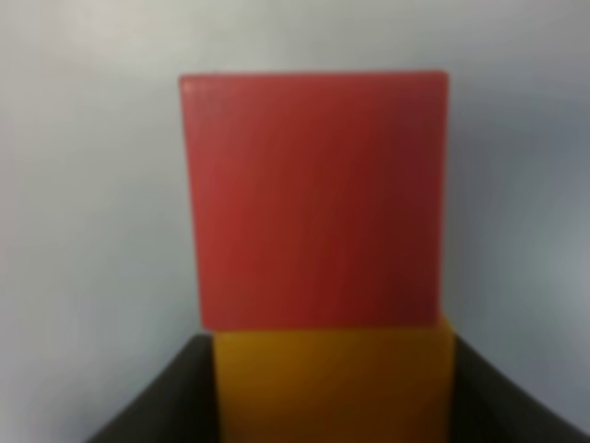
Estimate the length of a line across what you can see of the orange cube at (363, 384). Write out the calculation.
True span ≈ 4.2 cm
Opposite edges: (217, 393), (452, 380)
Apparent span = √((452 − 217)² + (393 − 380)²) = 235 px
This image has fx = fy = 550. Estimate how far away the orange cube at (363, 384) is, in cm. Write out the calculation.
Depth = focal length × true span ÷ apparent span = 550 × 4.2 ÷ 235 = 9.8 cm
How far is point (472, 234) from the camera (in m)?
0.123
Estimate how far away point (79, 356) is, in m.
0.124
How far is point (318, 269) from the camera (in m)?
0.092
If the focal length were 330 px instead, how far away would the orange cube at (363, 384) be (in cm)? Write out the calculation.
Depth = focal length × true span ÷ apparent span = 330 × 4.2 ÷ 235 = 5.9 cm
